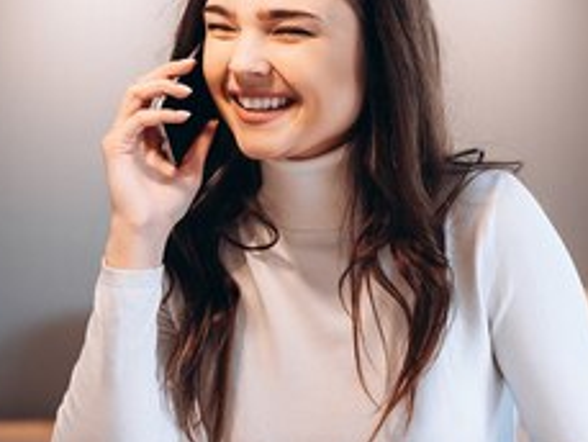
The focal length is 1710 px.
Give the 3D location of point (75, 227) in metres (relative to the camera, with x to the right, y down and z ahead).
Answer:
(-0.49, 0.01, 3.85)

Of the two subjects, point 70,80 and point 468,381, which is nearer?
point 468,381

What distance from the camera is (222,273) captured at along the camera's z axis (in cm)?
202

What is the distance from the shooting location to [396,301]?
1.94m

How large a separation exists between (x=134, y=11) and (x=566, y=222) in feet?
3.45

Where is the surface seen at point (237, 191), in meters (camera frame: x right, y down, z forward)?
(-0.07, -0.04, 2.06)

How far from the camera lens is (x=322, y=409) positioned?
1.91 metres

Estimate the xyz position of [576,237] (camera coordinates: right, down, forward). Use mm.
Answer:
(609, 37, 3753)

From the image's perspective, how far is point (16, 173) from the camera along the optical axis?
12.7 feet

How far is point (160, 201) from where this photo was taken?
185 centimetres

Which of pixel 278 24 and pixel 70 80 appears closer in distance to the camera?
pixel 278 24

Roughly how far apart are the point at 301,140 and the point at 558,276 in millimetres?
321

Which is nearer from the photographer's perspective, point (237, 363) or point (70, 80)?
point (237, 363)

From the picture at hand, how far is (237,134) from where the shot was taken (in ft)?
6.16

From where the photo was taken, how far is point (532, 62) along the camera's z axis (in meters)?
3.73

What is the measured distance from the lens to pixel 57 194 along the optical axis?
385 cm

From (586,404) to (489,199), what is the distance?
264 mm

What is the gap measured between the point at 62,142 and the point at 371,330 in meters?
2.02

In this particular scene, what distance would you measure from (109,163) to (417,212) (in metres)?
0.35

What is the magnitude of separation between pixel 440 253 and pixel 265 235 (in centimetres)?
23

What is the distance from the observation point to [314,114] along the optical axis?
6.24 feet
